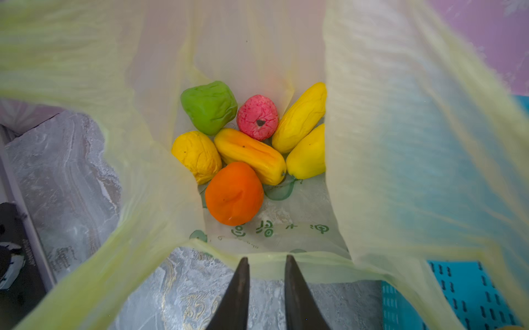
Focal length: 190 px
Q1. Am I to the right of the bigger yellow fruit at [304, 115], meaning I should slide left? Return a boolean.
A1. False

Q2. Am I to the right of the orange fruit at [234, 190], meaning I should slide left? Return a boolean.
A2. True

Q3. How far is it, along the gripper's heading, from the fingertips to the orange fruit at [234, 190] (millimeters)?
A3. 116

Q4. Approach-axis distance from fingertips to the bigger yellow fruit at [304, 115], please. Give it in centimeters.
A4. 21

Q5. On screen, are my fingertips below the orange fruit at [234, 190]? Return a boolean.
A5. True

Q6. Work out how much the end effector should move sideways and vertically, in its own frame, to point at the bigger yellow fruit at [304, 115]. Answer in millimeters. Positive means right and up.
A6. (59, 21)

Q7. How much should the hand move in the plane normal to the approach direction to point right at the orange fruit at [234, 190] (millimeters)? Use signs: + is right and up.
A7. (-34, -38)

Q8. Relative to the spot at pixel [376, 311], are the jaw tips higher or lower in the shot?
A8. Higher

